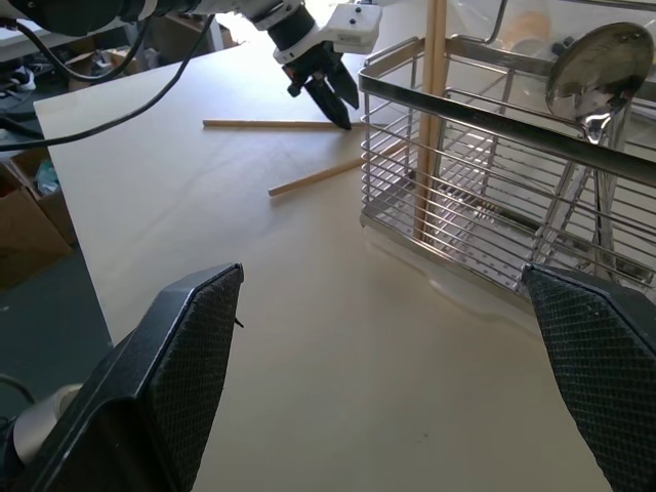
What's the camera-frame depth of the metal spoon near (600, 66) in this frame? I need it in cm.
21.5 cm.
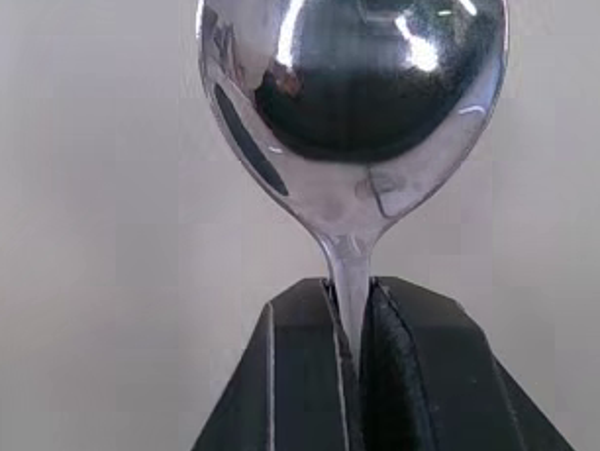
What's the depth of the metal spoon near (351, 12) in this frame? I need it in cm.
10.4 cm.
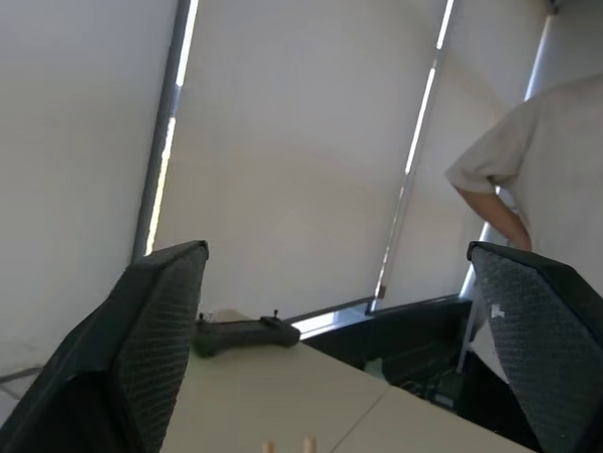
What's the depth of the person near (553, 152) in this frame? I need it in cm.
89.1 cm.
